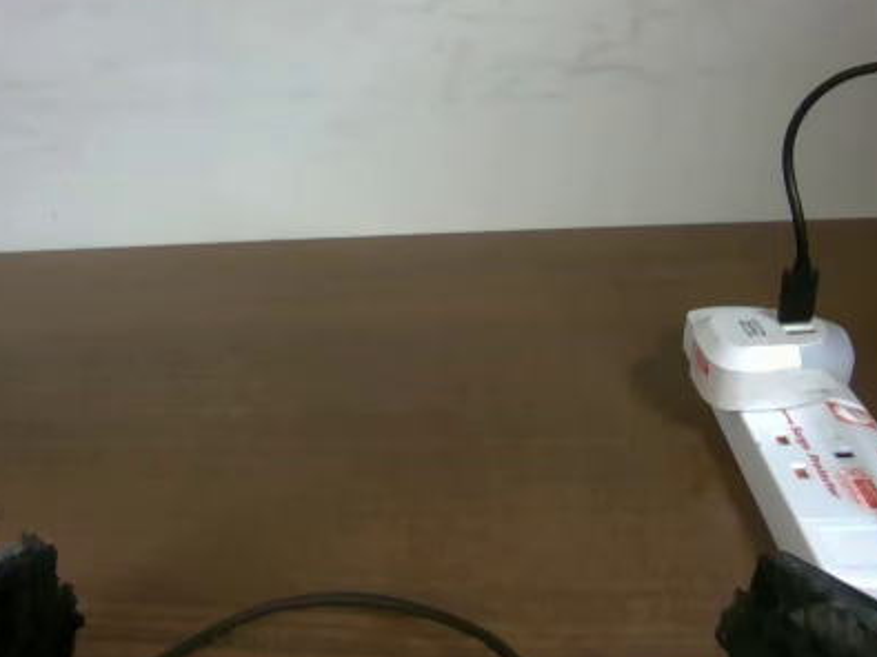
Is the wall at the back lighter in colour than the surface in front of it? Yes, the wall is lighter than the surface.
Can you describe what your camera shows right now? I see a mostly bare brown wooden surface with a pale, slightly smudged wall behind it. On the right is a white power strip with red markings, and a white plug is fitted on its far end with a black cable running up from it. Another dark cable curves along the bottom, and dark, rough-edged shapes show in both lower corners.
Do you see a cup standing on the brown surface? No, there is no cup on the brown surface.
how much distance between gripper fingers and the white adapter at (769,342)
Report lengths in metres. 0.305 m
